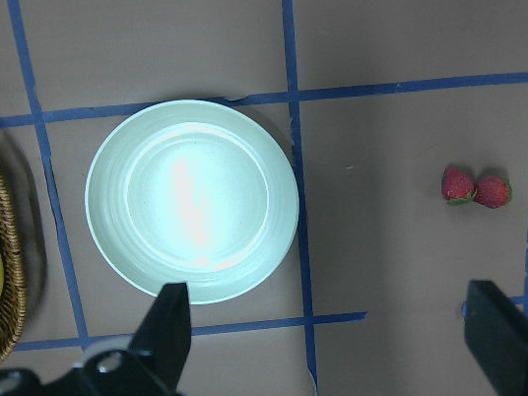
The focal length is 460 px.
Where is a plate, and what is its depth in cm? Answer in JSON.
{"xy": [192, 197], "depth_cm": 44.6}
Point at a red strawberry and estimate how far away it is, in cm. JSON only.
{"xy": [457, 185], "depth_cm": 43.7}
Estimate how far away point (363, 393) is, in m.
0.519
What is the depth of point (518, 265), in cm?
48.9
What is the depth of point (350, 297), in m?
0.488
